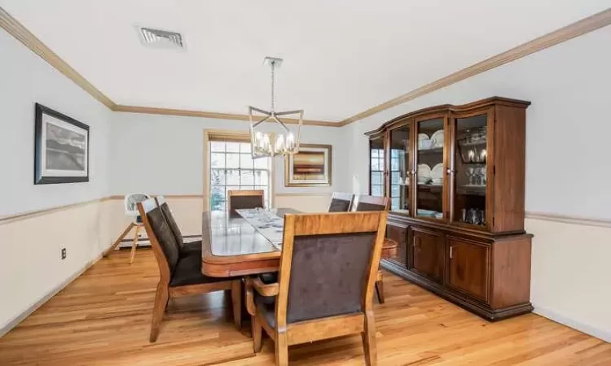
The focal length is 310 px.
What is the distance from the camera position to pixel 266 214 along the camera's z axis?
3.39 meters

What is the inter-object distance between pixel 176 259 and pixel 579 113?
322 cm

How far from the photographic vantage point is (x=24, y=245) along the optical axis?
2.42m

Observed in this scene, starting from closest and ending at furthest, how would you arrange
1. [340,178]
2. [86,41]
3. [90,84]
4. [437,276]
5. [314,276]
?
1. [314,276]
2. [86,41]
3. [437,276]
4. [90,84]
5. [340,178]

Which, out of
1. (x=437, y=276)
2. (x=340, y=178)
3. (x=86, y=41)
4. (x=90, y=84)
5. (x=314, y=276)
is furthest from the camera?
(x=340, y=178)

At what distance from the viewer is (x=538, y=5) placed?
76.2 inches

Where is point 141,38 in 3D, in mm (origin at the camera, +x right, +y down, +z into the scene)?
(-1259, -1109, 2393)

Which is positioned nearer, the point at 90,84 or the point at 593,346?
the point at 593,346

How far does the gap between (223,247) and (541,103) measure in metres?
2.67

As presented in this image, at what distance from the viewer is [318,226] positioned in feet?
4.93

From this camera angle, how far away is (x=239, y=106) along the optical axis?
4531mm

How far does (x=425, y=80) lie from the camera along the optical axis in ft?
11.1

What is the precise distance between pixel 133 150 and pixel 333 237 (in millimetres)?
4256

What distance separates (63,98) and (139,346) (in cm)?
248

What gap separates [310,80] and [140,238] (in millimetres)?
3523

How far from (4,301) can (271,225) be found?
1940mm

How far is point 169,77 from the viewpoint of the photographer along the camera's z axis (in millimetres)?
3316

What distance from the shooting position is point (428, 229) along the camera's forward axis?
3.07 m

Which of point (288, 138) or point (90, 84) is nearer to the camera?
point (288, 138)

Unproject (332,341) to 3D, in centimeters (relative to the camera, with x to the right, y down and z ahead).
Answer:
(19, 109, 214)

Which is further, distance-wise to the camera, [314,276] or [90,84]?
[90,84]

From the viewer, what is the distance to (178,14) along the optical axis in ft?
6.75

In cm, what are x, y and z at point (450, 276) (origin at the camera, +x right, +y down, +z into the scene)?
(131, 85, 282)
